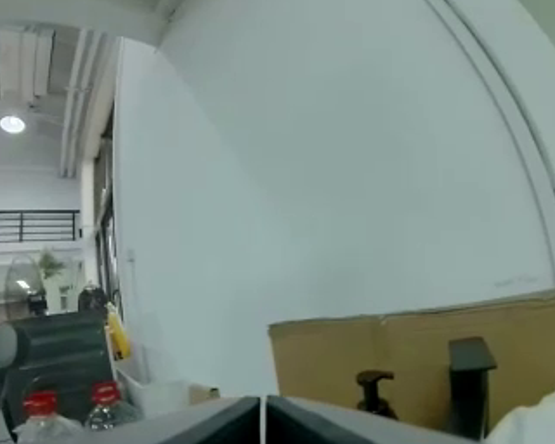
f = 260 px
Measured from the camera, the closer of the spot at <368, 96> and the spot at <108, 129> is the spot at <368, 96>.
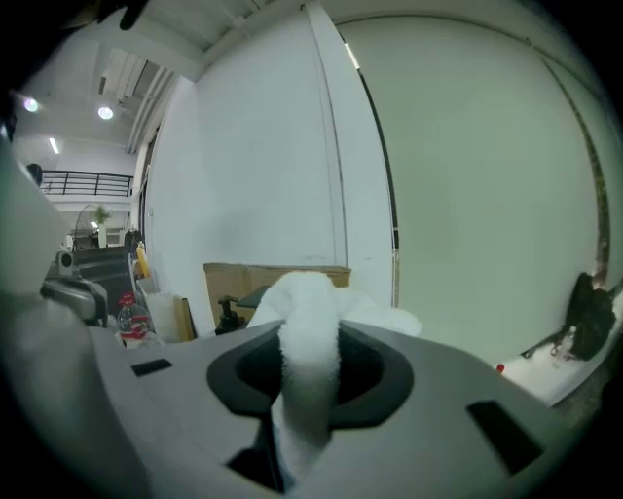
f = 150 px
Measured from the camera, the closer of the spot at <346, 337> and the spot at <198, 271> is the spot at <346, 337>.
